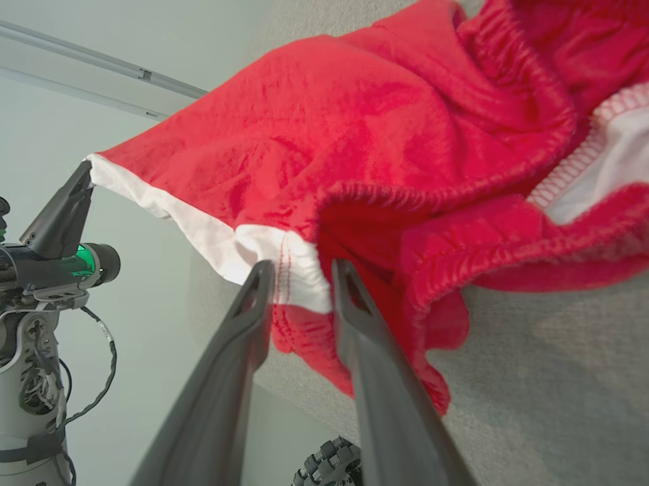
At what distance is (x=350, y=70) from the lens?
0.144 meters

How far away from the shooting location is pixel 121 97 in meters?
0.941

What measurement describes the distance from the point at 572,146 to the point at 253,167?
139 millimetres

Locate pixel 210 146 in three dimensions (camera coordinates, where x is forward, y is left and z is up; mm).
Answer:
(205, 73, 62)

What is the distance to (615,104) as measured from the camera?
0.094 m

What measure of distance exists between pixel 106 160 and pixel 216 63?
0.864 m

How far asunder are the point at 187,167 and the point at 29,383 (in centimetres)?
24.7

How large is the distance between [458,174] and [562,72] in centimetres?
3.9

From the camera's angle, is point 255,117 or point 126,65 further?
point 126,65

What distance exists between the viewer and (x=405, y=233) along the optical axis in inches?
4.48

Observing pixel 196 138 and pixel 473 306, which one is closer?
pixel 473 306

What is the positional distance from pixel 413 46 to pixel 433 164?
0.050 metres

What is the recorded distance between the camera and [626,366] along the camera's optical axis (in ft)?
0.324

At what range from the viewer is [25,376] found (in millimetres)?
253

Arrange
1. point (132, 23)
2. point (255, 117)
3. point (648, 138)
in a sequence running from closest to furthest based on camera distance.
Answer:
1. point (648, 138)
2. point (255, 117)
3. point (132, 23)

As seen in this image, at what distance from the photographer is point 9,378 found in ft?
0.802

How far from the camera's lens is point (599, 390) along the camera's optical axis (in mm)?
104

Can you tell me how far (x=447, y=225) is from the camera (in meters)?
0.114

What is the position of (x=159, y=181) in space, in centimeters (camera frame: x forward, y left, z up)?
(21.0, 10.9, 4.1)

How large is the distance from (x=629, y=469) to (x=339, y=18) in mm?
271

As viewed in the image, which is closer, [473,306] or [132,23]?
[473,306]

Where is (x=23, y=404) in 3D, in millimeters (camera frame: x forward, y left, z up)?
(256, 262, -142)

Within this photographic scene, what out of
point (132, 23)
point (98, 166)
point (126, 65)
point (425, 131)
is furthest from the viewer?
point (126, 65)
